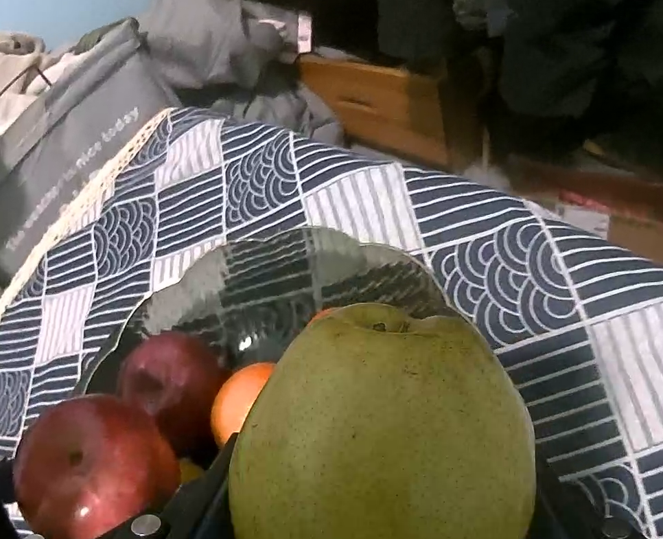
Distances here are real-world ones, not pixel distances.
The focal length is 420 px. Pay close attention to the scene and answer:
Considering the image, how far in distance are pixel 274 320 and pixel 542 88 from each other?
32.8 cm

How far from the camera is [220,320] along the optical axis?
0.275 m

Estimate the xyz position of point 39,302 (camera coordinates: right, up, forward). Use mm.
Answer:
(-300, -20, 358)

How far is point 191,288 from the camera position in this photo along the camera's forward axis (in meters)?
0.278

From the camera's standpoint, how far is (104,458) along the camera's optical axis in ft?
0.389

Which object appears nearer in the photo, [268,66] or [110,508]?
[110,508]

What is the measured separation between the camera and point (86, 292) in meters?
0.353

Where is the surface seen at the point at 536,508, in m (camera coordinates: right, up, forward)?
(0.045, -0.052, 0.075)

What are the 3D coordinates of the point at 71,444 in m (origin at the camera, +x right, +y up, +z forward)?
(-0.097, -0.058, 0.123)

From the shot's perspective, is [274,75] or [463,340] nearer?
[463,340]

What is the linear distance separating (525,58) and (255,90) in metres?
0.528

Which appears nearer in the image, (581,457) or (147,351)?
(581,457)

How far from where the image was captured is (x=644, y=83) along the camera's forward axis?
1.118 feet

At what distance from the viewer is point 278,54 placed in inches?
28.94

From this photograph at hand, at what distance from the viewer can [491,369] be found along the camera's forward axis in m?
0.085

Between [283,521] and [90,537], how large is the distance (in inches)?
3.43

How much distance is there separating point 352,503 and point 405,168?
0.241 metres

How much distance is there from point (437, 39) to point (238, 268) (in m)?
0.353

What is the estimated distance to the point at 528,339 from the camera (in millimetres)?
196

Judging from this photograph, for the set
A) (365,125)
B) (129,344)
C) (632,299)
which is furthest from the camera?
(365,125)

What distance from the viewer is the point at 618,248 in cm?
19.8

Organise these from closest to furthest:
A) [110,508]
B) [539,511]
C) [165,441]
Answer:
[539,511] < [110,508] < [165,441]

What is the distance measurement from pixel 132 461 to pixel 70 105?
44.7 centimetres
